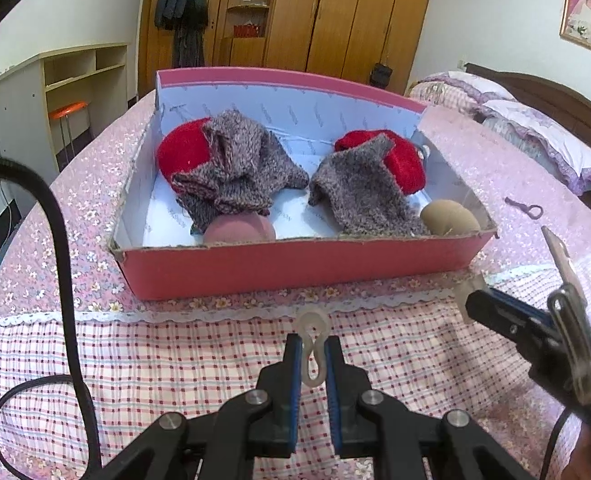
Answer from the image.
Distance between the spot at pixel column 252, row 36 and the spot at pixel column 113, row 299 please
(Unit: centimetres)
299 cm
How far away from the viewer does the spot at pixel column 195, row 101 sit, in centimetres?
21 cm
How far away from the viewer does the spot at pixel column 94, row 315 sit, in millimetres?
133 mm
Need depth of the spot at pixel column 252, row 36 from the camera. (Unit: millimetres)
2238 mm
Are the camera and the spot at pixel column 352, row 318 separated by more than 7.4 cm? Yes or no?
Yes
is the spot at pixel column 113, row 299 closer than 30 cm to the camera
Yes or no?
Yes
